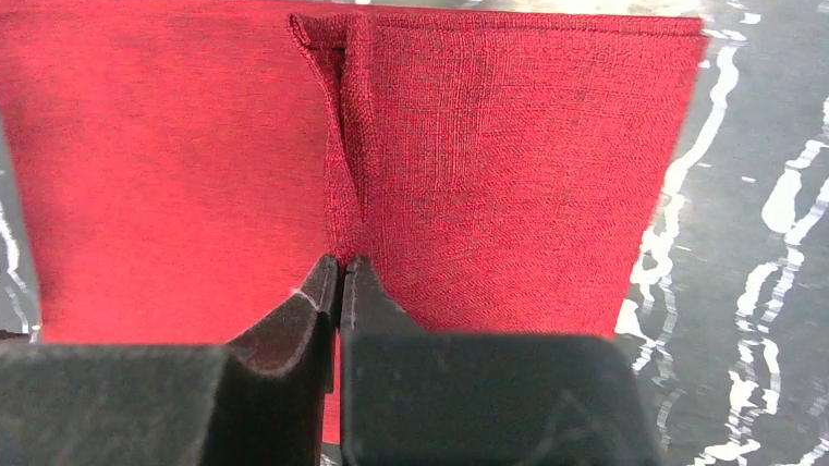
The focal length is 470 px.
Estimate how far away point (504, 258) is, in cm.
21.3
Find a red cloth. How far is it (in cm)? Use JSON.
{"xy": [442, 142], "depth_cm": 19.3}
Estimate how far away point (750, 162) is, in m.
0.192
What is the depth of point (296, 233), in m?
0.243
